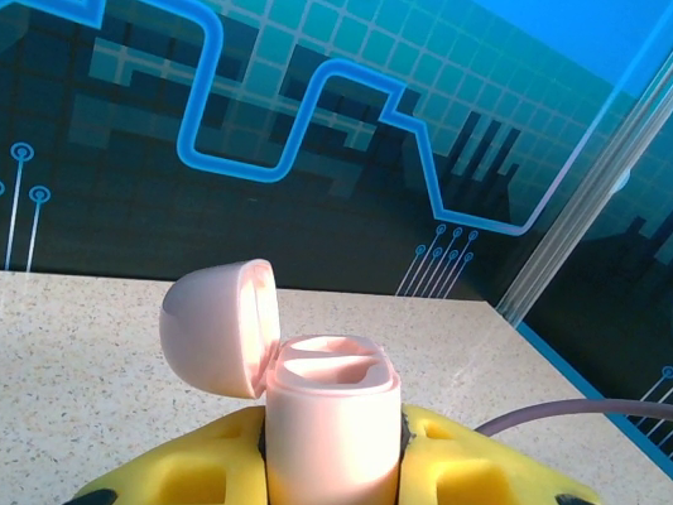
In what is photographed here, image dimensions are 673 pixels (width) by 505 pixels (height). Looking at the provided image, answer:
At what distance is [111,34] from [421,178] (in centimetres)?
40.4

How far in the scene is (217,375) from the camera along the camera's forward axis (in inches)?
3.11

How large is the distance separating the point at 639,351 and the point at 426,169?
1.465 ft

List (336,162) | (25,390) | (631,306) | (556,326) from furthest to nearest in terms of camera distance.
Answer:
(556,326)
(631,306)
(336,162)
(25,390)

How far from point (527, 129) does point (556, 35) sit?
0.410 ft

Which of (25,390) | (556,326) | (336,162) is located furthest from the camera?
(556,326)

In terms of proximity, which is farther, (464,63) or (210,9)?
(464,63)

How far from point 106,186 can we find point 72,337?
0.489 feet

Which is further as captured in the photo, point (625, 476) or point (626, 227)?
point (626, 227)

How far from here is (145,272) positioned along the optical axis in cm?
54.9

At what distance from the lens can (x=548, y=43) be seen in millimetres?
633

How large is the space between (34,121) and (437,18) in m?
0.419

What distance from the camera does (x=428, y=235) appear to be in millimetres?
734

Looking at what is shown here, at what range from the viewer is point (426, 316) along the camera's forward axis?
76.0cm

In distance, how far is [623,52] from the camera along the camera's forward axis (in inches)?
27.67

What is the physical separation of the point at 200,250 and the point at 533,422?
0.469 metres

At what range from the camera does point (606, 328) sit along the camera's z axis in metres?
0.801

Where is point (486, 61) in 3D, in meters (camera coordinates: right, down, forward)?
(0.184, -0.234, 0.606)

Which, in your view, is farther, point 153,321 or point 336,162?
point 336,162

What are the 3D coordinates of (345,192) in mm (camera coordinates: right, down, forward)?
(11, -75, 619)

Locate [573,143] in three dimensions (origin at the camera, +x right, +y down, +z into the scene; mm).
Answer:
(367, -169, 765)

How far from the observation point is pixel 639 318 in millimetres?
763

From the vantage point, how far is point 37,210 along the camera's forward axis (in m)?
0.459
